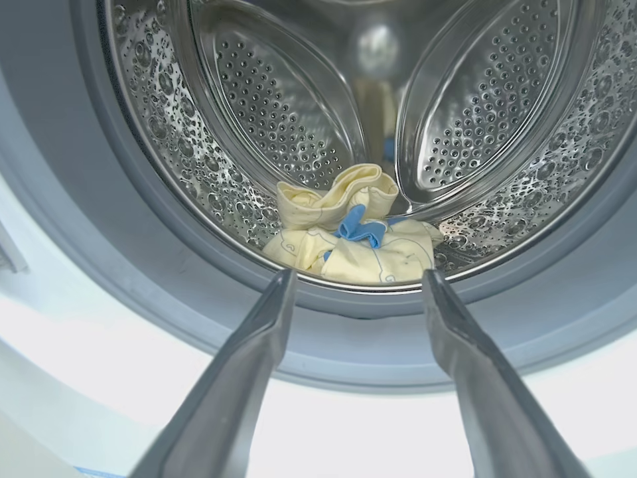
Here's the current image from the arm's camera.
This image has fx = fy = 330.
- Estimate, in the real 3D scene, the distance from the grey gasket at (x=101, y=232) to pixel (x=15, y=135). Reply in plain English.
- Straight line: 0.051 metres.
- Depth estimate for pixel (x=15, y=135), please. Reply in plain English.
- It's roughly 0.139 metres from the lens.
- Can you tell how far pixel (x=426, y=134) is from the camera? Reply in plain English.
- Its depth is about 0.390 metres.
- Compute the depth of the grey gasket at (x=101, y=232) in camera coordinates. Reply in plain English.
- Approximately 0.166 metres.
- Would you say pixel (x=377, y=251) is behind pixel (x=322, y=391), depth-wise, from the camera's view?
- Yes.
